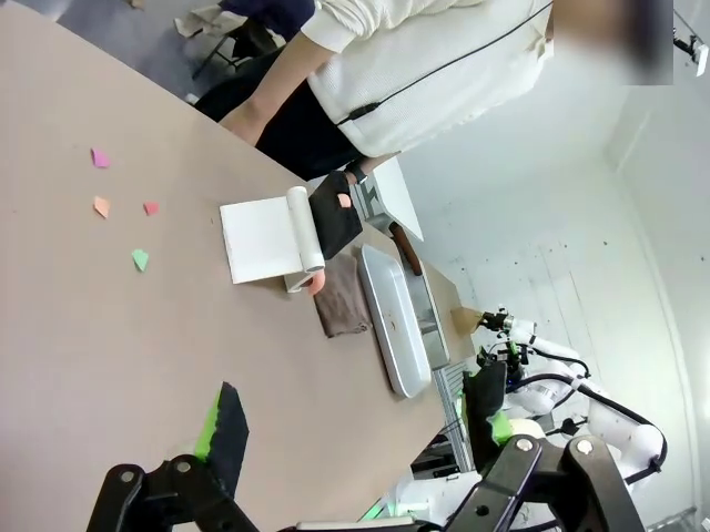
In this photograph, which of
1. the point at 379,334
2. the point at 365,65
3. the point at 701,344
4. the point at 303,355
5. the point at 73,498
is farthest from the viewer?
the point at 701,344

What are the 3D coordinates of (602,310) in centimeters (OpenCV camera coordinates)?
(245.7, 25.1, 358.5)

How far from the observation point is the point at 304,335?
0.572 metres

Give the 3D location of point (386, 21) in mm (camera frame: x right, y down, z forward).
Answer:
(43, -469, 603)

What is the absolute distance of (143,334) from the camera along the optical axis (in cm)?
31.1

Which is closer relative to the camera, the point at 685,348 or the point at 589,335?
the point at 685,348

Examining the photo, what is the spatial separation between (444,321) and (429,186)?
217.7 cm

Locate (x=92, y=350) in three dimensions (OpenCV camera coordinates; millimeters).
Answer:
(-207, 50, 258)

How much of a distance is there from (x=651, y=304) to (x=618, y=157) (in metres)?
1.536

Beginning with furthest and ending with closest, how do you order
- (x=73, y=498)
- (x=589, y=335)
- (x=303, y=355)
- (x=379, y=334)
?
(x=589, y=335) > (x=379, y=334) > (x=303, y=355) > (x=73, y=498)

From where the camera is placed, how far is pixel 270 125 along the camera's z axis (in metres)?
0.785

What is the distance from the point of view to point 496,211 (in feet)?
13.814

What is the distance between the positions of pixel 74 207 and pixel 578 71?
3476 mm

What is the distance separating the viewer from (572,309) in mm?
3729

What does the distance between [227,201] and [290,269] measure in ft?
0.420

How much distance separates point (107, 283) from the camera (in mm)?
289

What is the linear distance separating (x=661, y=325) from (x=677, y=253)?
3.014 ft

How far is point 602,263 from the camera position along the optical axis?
365.5cm

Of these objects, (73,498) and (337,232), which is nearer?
(73,498)

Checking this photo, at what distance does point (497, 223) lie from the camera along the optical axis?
4185mm

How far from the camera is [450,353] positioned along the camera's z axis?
2277 mm

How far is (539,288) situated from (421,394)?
132.54 inches

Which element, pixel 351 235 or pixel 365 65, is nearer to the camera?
pixel 351 235
